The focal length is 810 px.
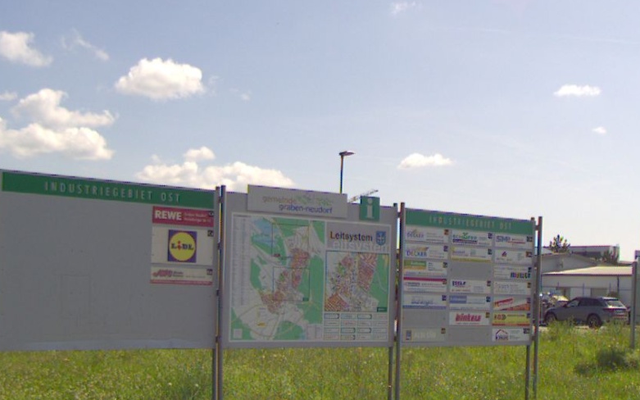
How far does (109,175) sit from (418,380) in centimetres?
570

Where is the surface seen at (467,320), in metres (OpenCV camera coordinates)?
(2.12, 1.65, 11.46)

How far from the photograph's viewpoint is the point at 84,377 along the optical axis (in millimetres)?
10381

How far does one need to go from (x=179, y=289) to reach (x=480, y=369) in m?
6.18

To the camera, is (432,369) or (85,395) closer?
(85,395)

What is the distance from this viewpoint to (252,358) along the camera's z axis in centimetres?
1249

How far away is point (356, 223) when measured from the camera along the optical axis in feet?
34.7

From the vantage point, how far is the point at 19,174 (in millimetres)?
8434

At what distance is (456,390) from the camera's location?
37.9 ft

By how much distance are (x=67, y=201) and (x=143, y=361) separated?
383cm

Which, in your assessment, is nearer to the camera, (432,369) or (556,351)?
(432,369)

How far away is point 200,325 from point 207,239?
3.22ft

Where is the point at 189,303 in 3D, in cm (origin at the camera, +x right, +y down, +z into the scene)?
(-153, 117, 936)

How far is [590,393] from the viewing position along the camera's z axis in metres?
12.2

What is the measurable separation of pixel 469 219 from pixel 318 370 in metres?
3.01

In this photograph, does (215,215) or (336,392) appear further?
(336,392)

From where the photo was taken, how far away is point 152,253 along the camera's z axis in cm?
920

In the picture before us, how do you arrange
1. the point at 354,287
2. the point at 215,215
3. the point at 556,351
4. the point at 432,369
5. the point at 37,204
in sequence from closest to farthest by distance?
the point at 37,204
the point at 215,215
the point at 354,287
the point at 432,369
the point at 556,351

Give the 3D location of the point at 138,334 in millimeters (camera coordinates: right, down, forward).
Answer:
(-2059, 1453, 9001)

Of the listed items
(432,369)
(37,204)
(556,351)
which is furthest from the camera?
(556,351)

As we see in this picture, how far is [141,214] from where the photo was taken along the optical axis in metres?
9.16

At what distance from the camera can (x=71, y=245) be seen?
8.69 m

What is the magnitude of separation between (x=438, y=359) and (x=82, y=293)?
6.93m
